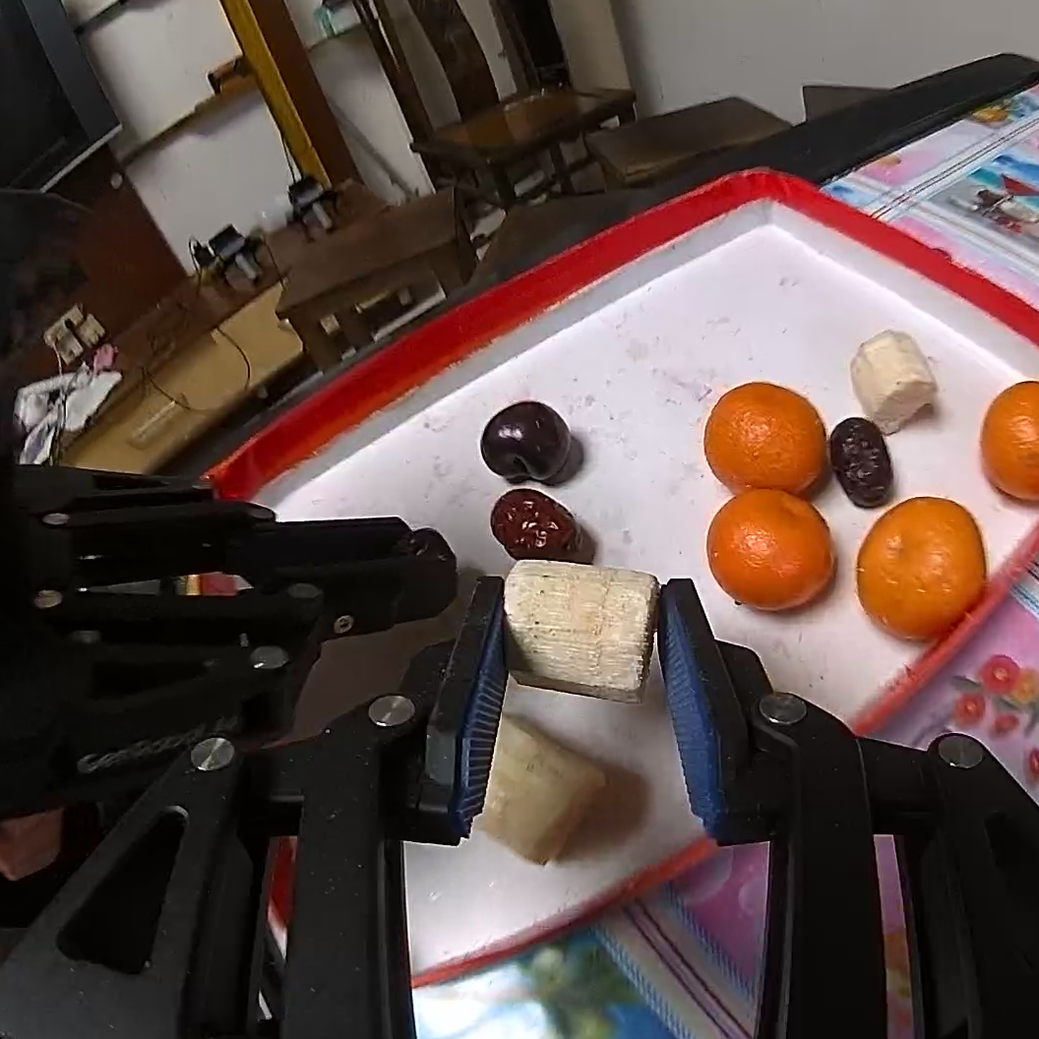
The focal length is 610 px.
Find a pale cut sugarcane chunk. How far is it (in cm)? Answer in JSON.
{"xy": [578, 628], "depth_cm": 10.6}
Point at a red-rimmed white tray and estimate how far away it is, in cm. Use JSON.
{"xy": [998, 342], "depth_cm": 18.7}
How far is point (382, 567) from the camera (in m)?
0.147
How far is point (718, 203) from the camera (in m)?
0.269
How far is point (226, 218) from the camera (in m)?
1.586
